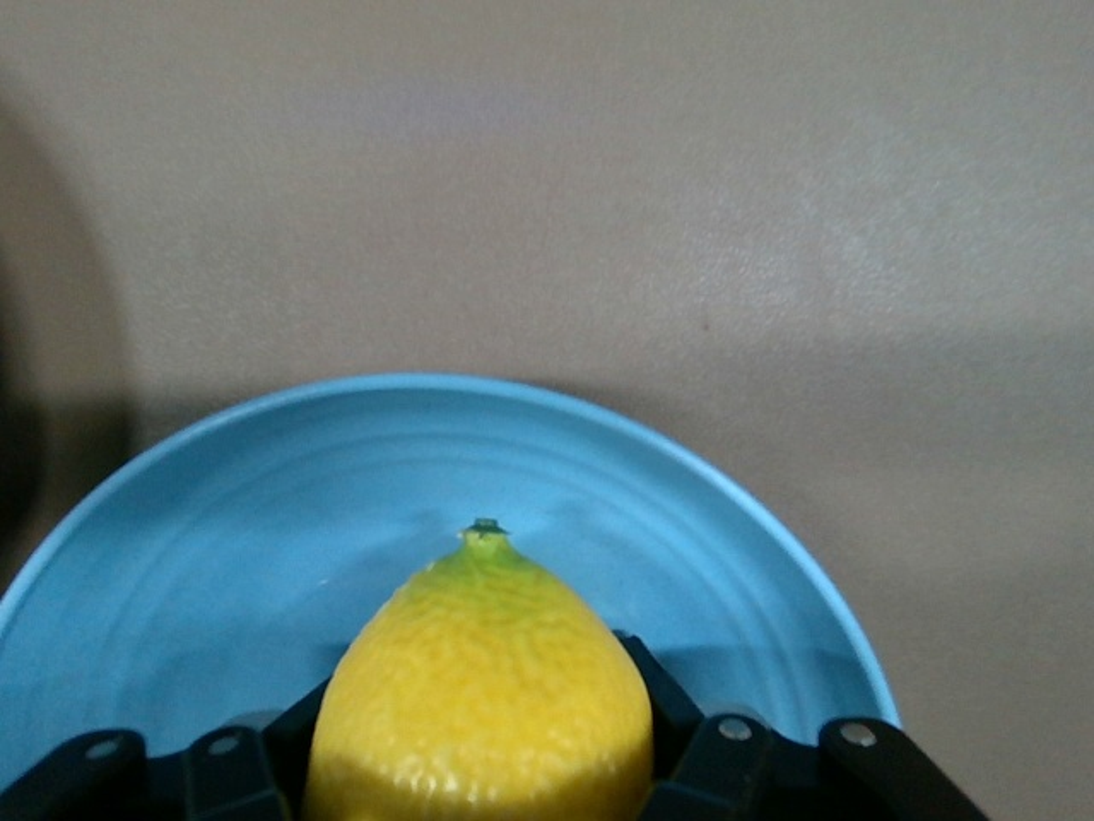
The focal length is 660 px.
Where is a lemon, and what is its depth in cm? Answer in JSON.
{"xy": [484, 700], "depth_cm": 9.7}
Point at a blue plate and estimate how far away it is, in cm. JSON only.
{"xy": [207, 585], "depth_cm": 14.8}
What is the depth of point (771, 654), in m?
0.143
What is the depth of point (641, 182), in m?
0.149
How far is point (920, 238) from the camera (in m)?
0.149
